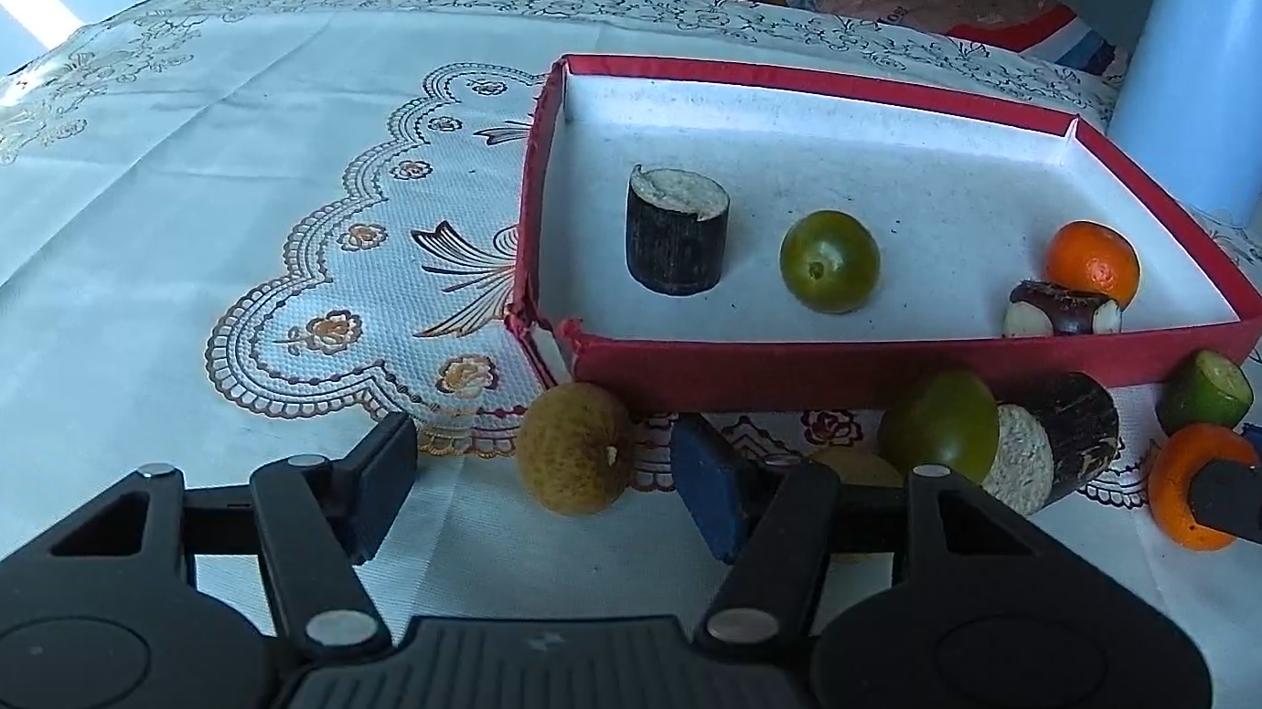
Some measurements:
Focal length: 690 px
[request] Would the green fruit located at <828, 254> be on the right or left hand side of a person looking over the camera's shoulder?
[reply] Right.
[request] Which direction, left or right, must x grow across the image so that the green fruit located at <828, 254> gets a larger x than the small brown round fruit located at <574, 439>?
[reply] Right.
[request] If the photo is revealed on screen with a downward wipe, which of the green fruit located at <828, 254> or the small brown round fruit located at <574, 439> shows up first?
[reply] The green fruit.
